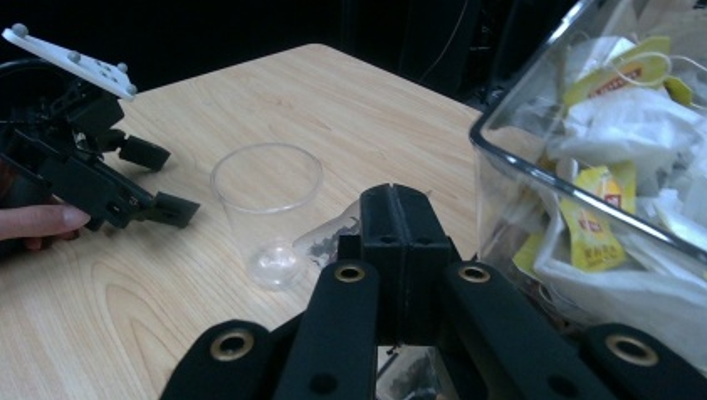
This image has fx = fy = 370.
(1) Less than 10cm between the lens and the point at (350,384)?
[A] Yes
[B] No
Solution: A
(2) From the camera's point of view, is the point at (83,76) or the point at (361,291) farther away?
[A] the point at (83,76)
[B] the point at (361,291)
Solution: A
(3) Depth reading at the point at (701,145)?
[A] 13.8cm
[B] 7.8cm
Solution: A
